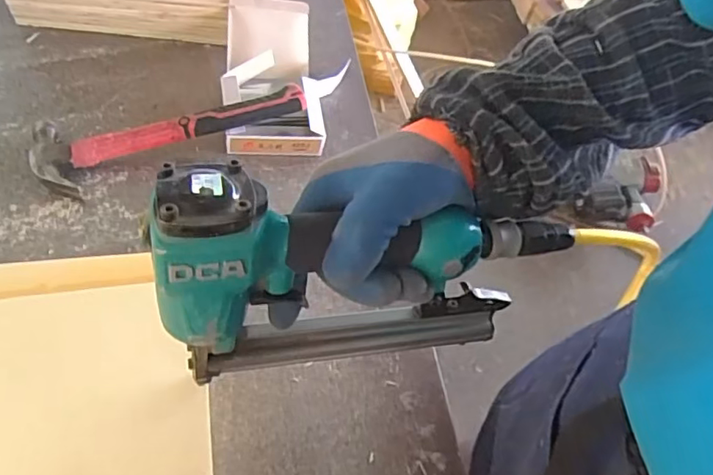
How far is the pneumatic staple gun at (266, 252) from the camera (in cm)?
35.5
